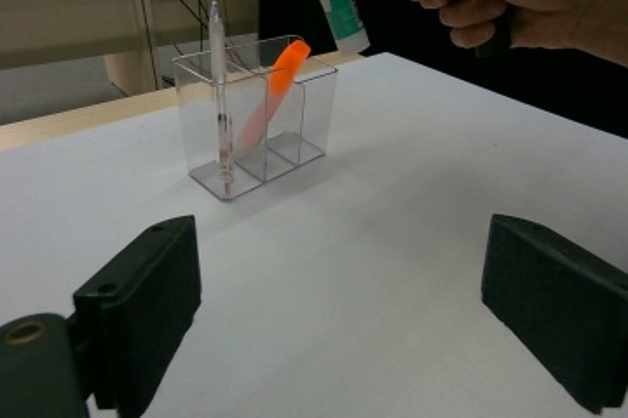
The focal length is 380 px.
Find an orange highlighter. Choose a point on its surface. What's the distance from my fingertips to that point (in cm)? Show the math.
Where the fingertips would meet: pixel (346, 230), depth: about 11.2 cm
Orange highlighter: pixel (292, 56), depth: about 28.5 cm
Forward = object depth - fingertip depth = 28.5 - 11.2 = 17.3 cm
Right of the fingertips: about -2.4 cm
Down from the fingertips: about -12.2 cm
Total distance = sqrt(forward^2 + right^2 + down^2) = sqrt(17.3^2 + (-2.4)^2 + (-12.2)^2) = 21.3 cm
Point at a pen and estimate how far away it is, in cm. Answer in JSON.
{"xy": [218, 63], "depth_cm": 28.8}
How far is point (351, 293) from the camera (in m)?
0.250
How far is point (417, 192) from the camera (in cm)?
34.5
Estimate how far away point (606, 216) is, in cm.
34.3
